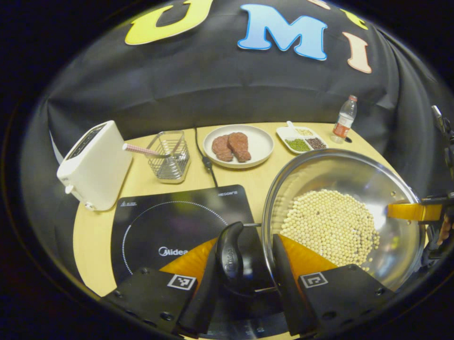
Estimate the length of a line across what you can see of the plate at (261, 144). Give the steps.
Real span ≈ 21.2 cm
Opposite edges: (203, 146), (273, 146)
Span in pixels = 273 - 203 = 70 px
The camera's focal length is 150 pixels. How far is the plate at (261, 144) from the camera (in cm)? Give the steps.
Depth = focal length * real span / span in pixels = 150 * 21.2 / 70 = 45.4 cm
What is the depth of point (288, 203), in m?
0.19
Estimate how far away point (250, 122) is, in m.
0.57
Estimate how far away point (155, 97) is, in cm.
39.1
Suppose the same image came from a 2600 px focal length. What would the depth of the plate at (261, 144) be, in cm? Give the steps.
Depth = focal length * real span / span in pixels = 2600 * 21.2 / 70 = 787.4 cm
